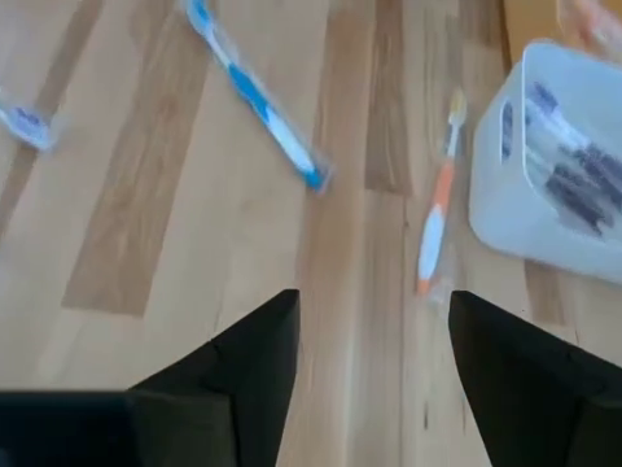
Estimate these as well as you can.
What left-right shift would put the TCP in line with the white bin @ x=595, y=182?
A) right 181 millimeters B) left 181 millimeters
A
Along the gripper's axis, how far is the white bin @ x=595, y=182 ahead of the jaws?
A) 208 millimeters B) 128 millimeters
A
